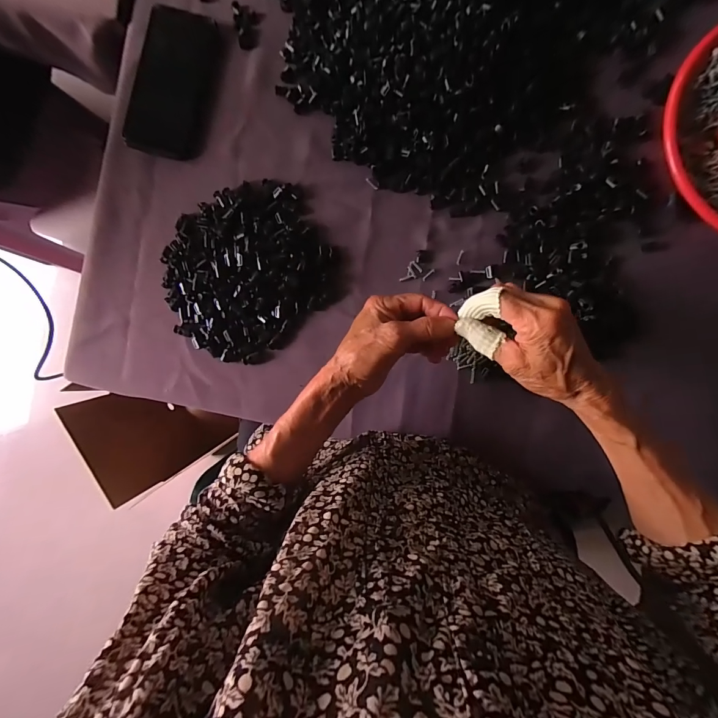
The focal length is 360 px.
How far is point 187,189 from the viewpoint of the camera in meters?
0.403

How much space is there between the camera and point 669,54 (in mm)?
359

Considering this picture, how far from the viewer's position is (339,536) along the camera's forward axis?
237 millimetres

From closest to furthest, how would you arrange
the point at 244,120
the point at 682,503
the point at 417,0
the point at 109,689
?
the point at 109,689 → the point at 682,503 → the point at 417,0 → the point at 244,120

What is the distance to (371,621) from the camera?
0.607 ft

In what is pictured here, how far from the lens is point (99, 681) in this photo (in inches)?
7.05

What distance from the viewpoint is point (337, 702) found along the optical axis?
0.511 feet

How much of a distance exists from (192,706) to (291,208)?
0.399 meters

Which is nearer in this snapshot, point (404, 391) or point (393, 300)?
point (393, 300)

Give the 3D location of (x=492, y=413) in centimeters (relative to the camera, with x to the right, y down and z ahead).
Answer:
(14.6, 5.9, 39.5)

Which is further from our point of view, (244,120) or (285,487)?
(244,120)

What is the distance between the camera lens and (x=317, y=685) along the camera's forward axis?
16.6 cm

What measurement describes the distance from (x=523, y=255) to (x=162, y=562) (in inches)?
16.67

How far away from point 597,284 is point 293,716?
1.362ft

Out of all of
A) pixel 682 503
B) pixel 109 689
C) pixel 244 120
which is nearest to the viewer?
pixel 109 689

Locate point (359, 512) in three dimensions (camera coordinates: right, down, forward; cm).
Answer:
(0.0, 11.1, 26.6)

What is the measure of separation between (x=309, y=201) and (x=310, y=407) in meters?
0.237

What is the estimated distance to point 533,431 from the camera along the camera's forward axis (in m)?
0.389

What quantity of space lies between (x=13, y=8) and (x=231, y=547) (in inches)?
25.59

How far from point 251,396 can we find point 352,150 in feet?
0.969

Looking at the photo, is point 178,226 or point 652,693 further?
point 178,226

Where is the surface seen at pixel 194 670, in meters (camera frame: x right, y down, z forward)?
(-0.083, 0.156, 0.187)

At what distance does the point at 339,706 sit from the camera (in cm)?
15.4
